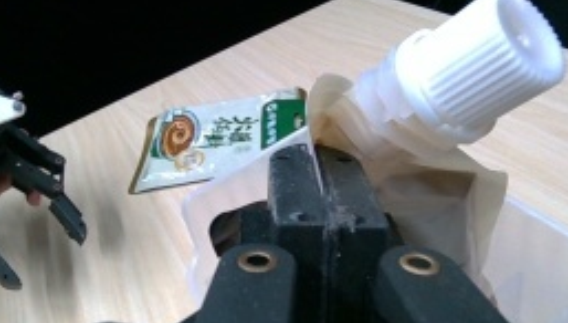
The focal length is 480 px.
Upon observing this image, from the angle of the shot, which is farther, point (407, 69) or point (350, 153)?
point (350, 153)

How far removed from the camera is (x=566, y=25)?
4.374 feet

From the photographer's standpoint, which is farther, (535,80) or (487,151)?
(487,151)

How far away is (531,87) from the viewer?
8.3cm

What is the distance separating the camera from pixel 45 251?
420mm

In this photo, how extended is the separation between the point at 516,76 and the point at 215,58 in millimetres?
599

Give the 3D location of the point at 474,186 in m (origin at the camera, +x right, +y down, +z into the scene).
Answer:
(0.046, 0.006, 0.120)

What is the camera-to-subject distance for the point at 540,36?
0.085m

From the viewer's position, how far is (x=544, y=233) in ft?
0.718

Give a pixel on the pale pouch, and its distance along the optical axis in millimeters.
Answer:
(447, 200), 117 millimeters

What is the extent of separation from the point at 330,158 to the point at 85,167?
1.533ft

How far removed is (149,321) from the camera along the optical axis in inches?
13.21

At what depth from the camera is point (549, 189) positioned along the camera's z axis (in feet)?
1.142

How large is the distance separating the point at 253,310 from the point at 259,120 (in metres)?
0.435

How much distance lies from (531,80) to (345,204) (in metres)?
0.037

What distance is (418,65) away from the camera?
88mm

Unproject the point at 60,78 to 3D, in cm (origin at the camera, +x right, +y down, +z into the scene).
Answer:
(-53.7, -20.0, 112.6)

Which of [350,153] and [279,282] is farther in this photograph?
[350,153]
